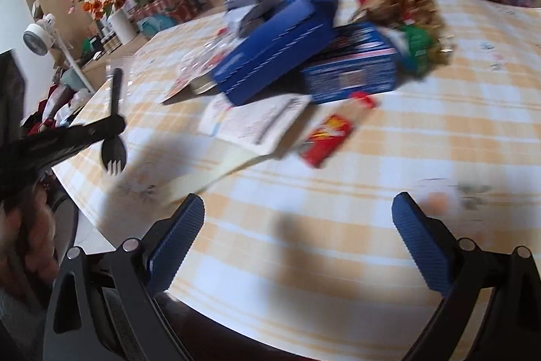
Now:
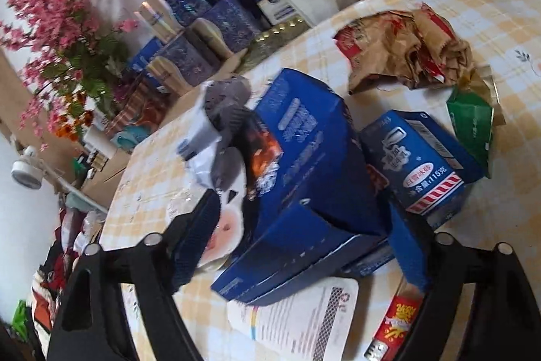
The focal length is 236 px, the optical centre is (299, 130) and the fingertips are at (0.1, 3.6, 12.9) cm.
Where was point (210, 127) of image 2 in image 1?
out of view
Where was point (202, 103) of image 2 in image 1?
out of view
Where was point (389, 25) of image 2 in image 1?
out of view
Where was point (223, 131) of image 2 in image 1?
[260, 3]
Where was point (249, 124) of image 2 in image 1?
[275, 8]
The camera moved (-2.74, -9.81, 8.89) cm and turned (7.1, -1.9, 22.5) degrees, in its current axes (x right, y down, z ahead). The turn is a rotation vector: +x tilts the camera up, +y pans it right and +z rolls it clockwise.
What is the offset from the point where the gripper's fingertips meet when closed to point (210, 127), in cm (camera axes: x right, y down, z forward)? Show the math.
Same point in image 1: out of view, so can't triangulate
Estimated depth ≈ 18.1 cm
Right of the camera ≈ -7.2 cm
Down from the camera ≈ -0.3 cm
From the fingertips = (right, down, depth) - fingertips = (-7.2, -0.3, 18.1) - (0.1, 3.6, 12.9) = (-7.3, -3.9, 5.2) cm
Would closing now pinch that exact spot? no
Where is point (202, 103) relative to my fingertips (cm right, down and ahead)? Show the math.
Same point in image 1: out of view, so can't triangulate
Estimated depth ≈ 19.4 cm
Right of the camera ≈ -8.5 cm
Down from the camera ≈ -2.4 cm
From the fingertips = (right, down, depth) - fingertips = (-8.5, -2.4, 19.4) - (0.1, 3.6, 12.9) = (-8.6, -6.0, 6.5) cm
Would closing now pinch that exact spot? no
